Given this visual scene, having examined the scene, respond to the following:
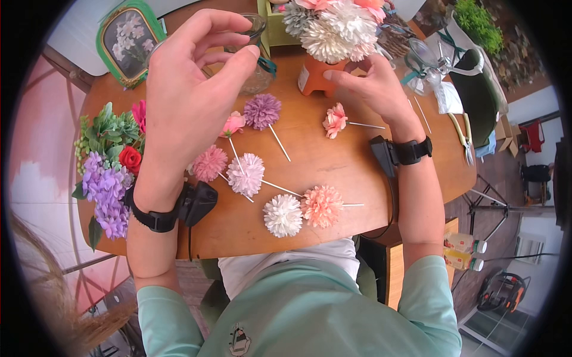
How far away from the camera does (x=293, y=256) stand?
48.5 centimetres

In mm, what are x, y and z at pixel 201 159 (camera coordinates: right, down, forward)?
(-139, -39, 262)

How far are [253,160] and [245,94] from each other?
0.451ft

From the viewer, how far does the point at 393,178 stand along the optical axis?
29.1 centimetres

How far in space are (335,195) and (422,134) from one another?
16.4 cm

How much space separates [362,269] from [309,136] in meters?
0.46

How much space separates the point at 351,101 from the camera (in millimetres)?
306

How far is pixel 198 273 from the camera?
1.00 metres

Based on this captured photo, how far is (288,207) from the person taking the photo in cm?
26.2

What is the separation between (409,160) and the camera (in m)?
0.23

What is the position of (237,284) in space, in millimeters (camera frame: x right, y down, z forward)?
(-154, 296, 465)

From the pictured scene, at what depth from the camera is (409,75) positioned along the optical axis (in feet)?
0.68

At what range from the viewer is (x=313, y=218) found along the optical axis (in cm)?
26.3

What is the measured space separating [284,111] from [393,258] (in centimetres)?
53.2

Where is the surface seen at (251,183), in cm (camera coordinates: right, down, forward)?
(-5.6, -0.1, 26.2)

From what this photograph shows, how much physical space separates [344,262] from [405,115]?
430 mm

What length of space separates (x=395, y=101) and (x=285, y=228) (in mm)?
241

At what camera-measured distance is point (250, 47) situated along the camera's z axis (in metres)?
0.12
